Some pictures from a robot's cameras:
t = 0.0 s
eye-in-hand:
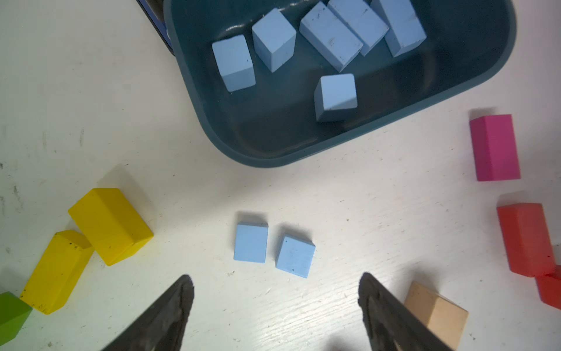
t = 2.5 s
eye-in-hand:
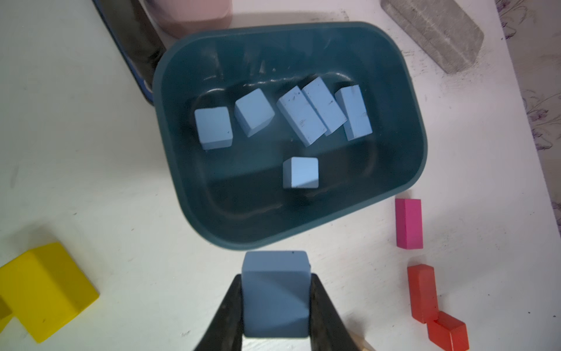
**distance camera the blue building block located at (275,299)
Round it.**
About 8 centimetres.

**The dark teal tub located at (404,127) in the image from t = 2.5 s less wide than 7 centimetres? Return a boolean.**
False

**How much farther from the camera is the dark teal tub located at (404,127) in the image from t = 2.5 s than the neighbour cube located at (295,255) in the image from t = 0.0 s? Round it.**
5 centimetres.

